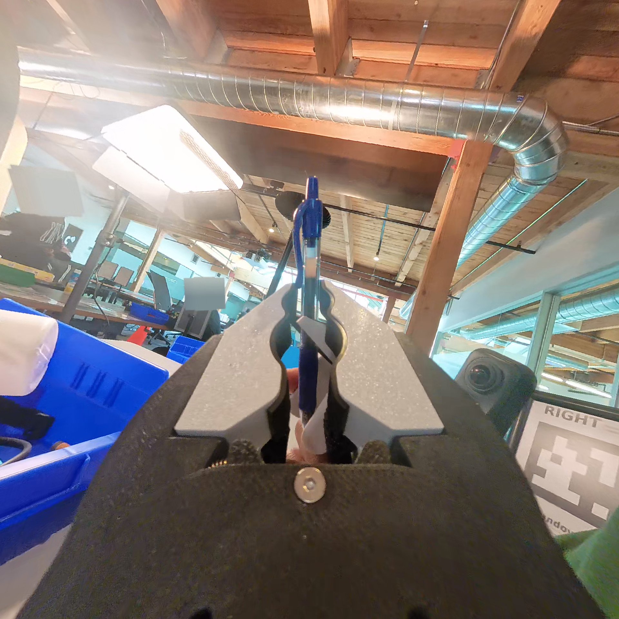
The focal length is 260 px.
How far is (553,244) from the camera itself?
2830mm

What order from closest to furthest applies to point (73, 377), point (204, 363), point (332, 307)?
point (204, 363), point (332, 307), point (73, 377)

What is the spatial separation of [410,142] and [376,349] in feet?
8.434

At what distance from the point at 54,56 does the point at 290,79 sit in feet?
8.059

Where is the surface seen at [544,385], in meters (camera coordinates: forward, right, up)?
(3.710, 3.360, -1.089)

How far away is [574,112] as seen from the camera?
5.894ft

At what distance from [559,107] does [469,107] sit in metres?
0.893

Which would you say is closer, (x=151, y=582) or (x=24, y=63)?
(x=151, y=582)

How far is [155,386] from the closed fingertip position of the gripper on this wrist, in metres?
0.199

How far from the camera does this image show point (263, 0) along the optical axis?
80.29 inches

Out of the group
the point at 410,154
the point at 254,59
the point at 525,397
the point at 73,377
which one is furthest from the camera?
the point at 254,59

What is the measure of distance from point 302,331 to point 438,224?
2123mm

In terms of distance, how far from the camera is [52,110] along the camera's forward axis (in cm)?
341.8

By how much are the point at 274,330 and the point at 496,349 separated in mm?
4617

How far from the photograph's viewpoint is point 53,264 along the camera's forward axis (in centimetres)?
270.6

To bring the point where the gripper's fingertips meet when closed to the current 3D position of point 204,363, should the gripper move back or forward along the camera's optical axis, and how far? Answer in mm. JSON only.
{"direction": "back", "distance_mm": 70}

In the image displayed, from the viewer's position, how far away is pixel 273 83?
73.13 inches

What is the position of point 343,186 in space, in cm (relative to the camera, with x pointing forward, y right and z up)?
(234.6, 30.7, 111.1)

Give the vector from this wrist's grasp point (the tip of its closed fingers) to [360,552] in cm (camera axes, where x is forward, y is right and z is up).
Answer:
(-11.0, 0.8, -5.5)

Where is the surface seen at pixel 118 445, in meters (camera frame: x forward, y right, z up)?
(0.061, -0.045, -0.032)

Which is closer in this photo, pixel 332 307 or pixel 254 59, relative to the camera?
pixel 332 307

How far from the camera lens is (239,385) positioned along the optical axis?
2.96 inches

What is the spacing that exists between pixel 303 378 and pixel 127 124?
0.686 meters

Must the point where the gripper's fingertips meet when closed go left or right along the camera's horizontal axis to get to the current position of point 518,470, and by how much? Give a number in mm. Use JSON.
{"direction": "right", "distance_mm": 45}

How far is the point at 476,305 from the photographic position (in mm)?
4395

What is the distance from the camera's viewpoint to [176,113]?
1.563ft
